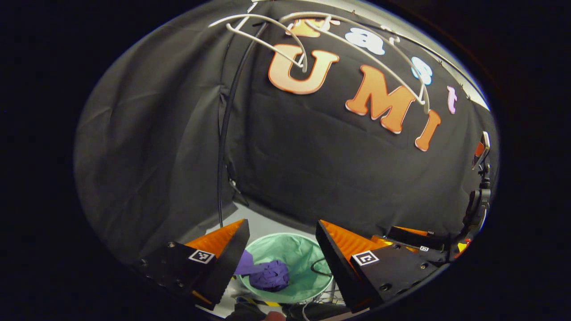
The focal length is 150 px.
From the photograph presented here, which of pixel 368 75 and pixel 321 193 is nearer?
pixel 368 75

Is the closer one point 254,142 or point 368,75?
point 368,75

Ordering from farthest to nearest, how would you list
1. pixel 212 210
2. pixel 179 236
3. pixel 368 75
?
pixel 212 210
pixel 179 236
pixel 368 75

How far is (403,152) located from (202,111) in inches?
41.52

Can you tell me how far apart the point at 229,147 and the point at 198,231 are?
685mm

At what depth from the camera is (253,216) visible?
0.96 metres

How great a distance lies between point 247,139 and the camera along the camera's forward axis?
2.603 ft

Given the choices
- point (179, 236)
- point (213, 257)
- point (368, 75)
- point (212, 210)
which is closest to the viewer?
point (213, 257)

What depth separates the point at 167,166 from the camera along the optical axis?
47.5 cm

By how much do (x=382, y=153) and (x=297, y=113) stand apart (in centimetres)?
48.3

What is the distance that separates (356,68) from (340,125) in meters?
0.33

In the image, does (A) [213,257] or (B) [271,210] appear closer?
(A) [213,257]

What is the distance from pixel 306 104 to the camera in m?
0.60

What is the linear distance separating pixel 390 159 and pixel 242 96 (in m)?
0.86

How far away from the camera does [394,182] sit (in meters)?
0.64

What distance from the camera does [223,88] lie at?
614mm

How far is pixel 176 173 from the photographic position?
541 mm

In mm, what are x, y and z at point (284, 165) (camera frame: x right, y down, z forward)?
(-3, 20, 778)

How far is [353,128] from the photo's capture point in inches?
23.28

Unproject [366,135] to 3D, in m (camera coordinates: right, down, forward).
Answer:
(0.383, -0.146, 0.585)

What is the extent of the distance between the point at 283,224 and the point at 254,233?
22.7 centimetres

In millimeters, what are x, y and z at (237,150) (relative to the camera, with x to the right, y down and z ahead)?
(-284, -79, 821)

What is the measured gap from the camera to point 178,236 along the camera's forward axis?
0.58 metres
